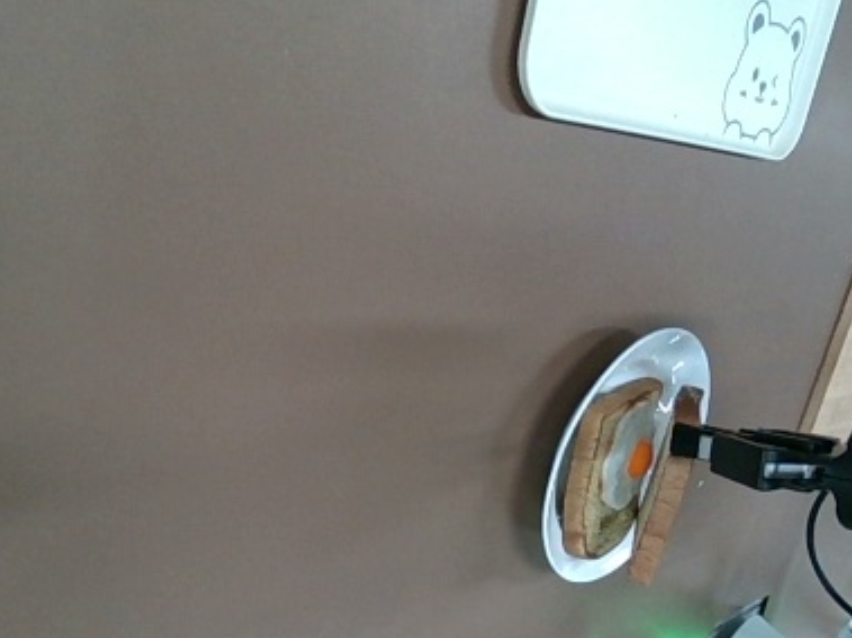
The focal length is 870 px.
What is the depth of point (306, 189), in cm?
42.4
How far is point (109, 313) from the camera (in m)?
0.374
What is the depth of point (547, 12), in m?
0.489
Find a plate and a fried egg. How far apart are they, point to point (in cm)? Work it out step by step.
Plate: at (668, 356), depth ≈ 69.7 cm
Fried egg: at (630, 461), depth ≈ 68.8 cm
Difference in the image plane ≈ 9.0 cm
Depth difference = 69.7 - 68.8 = 0.9 cm
Distance = sqrt(difference in the image plane^2 + depth difference^2) = sqrt(9.0^2 + 0.9^2) = 9.0 cm
